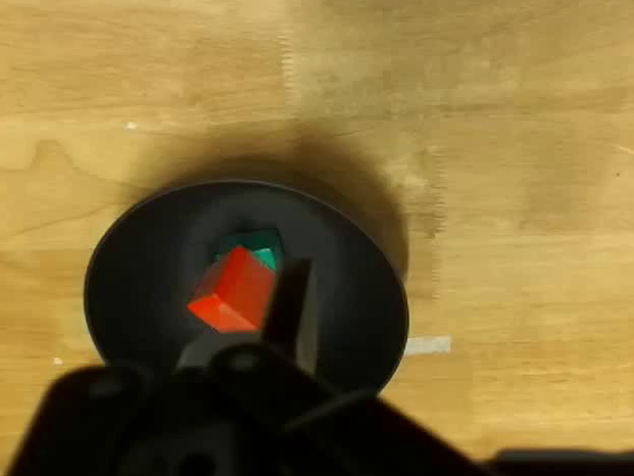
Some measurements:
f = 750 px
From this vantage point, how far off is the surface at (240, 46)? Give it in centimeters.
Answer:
40.5
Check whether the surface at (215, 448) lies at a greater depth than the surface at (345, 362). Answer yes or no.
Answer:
no
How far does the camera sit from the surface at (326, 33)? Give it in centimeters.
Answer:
39.6
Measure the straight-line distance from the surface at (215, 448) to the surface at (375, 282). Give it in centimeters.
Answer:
32.2
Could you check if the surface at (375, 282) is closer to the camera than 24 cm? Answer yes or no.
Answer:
no
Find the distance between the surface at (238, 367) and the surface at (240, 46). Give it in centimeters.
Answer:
31.7
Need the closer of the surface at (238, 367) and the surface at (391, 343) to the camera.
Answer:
surface at (238, 367)
